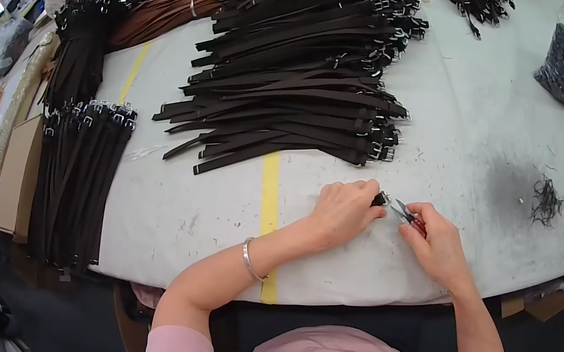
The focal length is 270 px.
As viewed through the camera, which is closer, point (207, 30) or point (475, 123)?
point (475, 123)

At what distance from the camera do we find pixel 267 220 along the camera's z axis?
380 mm

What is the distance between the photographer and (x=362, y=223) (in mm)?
319

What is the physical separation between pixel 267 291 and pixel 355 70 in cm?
36.7

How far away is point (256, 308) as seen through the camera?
0.513 meters

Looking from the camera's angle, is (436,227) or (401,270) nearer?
(436,227)

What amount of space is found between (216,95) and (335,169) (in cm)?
23.0

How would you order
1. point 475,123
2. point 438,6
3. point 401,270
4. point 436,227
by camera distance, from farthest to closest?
point 438,6 → point 475,123 → point 401,270 → point 436,227

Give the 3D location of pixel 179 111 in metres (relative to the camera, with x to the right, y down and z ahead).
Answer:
(-0.194, -0.117, 0.459)

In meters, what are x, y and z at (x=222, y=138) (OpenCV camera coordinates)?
(-0.098, -0.060, 0.426)

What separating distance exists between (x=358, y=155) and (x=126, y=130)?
1.439 ft

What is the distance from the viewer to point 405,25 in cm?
40.9

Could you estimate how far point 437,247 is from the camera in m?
0.270

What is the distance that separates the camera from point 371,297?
0.324m

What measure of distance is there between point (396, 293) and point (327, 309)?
192 millimetres

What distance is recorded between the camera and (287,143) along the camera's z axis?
1.334 feet

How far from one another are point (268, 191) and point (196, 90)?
217mm

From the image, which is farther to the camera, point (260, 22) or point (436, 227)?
point (260, 22)

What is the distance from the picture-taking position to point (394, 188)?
367mm

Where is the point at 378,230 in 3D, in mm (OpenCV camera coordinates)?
(135, 78, 352)

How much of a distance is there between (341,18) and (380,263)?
0.399 m

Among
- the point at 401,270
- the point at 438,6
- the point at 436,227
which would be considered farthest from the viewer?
the point at 438,6

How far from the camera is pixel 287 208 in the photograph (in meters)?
0.380
